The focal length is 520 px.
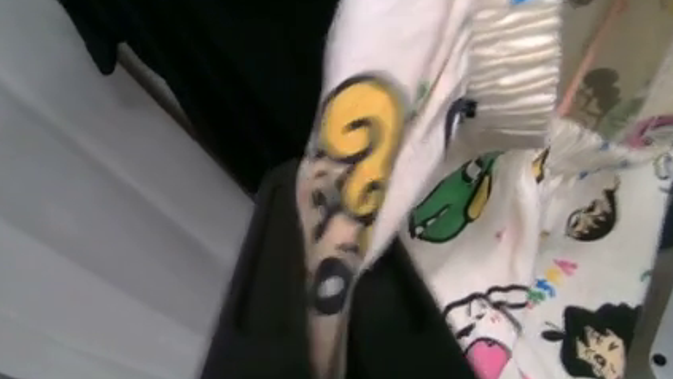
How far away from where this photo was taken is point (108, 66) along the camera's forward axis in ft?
2.358

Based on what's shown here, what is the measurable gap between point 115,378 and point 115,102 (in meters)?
0.584

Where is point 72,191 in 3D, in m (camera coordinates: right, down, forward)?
(-0.442, 0.004, 0.818)

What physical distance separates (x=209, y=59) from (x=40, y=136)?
31.6cm

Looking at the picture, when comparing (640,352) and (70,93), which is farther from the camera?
(70,93)

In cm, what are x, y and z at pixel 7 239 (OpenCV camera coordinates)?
(-52.1, 8.0, 75.6)

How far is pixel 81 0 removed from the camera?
2.009 feet

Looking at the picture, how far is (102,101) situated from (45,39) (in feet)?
0.436

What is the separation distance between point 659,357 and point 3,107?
812 millimetres

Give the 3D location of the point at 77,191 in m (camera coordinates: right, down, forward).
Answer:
(-0.437, 0.004, 0.823)

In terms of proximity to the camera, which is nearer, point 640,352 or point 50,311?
point 640,352

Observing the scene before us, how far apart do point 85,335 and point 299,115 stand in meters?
0.593

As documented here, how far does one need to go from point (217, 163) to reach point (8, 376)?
557 mm

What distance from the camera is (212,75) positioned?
704mm

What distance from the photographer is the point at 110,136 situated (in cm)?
85.0

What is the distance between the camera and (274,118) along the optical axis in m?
0.767

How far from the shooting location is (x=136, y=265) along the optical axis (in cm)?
94.6

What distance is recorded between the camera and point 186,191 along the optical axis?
3.290ft

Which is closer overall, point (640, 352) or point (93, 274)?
point (640, 352)

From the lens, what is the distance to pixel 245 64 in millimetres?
685

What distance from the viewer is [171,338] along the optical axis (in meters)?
1.070
